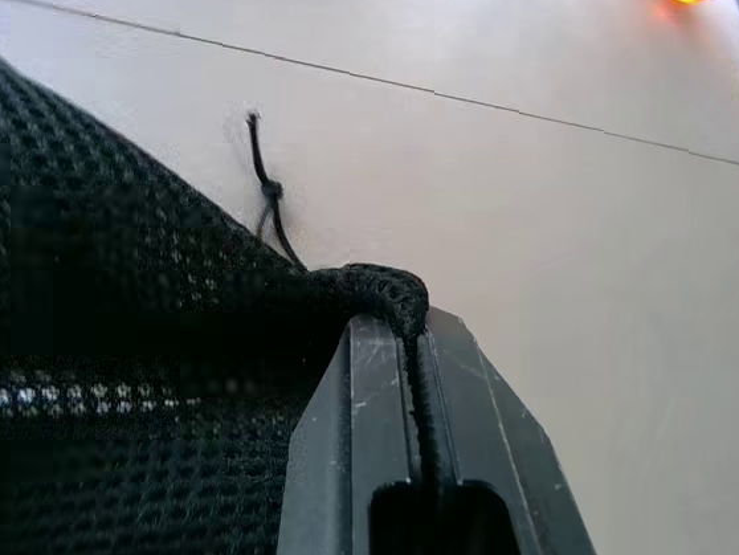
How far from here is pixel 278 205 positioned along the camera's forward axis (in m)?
0.189

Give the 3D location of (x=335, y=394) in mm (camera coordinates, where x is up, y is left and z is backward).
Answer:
(-14, 4, -62)

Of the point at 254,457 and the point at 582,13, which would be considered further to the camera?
the point at 582,13

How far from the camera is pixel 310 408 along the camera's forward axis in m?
0.063

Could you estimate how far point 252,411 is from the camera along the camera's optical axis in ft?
0.304

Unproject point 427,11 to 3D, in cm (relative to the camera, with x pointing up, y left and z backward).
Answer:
(14.2, -3.1, -28.2)

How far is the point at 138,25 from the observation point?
18.4cm

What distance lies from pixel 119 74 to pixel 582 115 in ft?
0.889

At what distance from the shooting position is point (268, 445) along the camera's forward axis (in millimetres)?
87

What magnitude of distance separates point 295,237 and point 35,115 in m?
0.111

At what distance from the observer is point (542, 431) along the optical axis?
6.1 centimetres

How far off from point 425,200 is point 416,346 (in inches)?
6.61

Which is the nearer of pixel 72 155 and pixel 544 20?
pixel 72 155

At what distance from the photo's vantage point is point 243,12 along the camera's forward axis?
0.695ft

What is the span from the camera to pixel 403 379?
63 mm

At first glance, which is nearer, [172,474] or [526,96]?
[172,474]

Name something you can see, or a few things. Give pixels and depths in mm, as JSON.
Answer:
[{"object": "black drawstring pouch", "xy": [99, 371], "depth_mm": 88}]

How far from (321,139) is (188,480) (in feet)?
0.511
